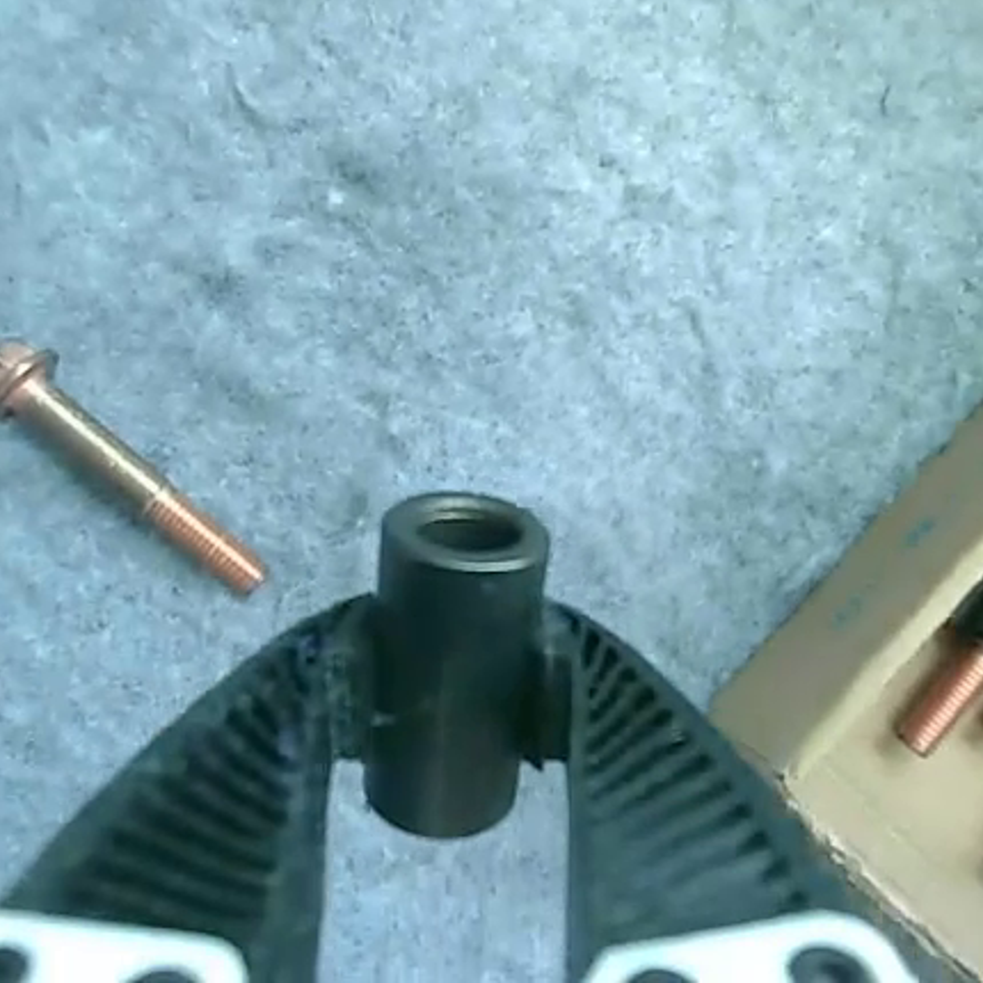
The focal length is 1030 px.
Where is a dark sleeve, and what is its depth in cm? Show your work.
Location: (458, 686)
Opposite edges: (439, 838), (471, 494)
Span in pixels = √((471 - 439)² + (838 - 494)²) = 345 px
Physical span ≈ 4.0 cm
Depth = focal length · physical span / span in pixels = 1030 · 4.0 / 345 = 11.9 cm
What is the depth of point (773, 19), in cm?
25.1
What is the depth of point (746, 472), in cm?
24.5
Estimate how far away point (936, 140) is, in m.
0.254
